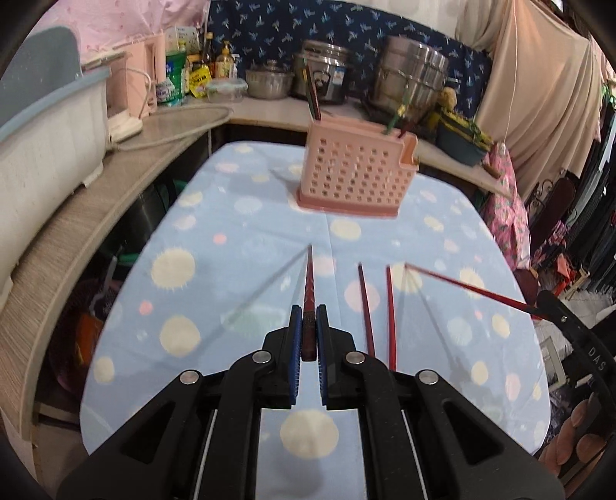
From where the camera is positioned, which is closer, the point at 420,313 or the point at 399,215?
the point at 420,313

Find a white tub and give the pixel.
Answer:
(46, 146)

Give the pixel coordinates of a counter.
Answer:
(96, 215)

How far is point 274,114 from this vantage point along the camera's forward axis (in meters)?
0.623

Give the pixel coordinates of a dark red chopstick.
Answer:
[309, 285]

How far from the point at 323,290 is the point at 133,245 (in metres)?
0.489

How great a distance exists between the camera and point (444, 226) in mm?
430

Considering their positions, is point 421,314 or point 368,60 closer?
point 421,314

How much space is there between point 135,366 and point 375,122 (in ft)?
3.059

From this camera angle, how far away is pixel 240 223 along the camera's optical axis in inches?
13.28

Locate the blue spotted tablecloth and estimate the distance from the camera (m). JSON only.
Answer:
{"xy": [231, 269], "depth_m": 0.282}

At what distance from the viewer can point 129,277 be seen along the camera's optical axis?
242mm

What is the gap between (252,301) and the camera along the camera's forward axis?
0.846 ft

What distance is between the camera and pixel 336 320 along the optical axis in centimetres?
25.9

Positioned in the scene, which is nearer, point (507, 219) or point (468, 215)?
point (468, 215)

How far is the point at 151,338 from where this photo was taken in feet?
0.657

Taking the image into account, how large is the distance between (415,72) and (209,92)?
0.709 m

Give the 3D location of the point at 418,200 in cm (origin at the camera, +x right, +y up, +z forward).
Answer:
(24.4, 11.0, 47.9)

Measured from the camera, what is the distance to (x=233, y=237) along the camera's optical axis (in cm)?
31.8

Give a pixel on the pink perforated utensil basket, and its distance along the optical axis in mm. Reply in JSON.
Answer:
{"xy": [356, 181], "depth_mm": 352}

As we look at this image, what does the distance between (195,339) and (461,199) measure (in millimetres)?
682

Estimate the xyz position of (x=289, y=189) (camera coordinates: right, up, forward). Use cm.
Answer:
(-3.4, 10.9, 41.8)
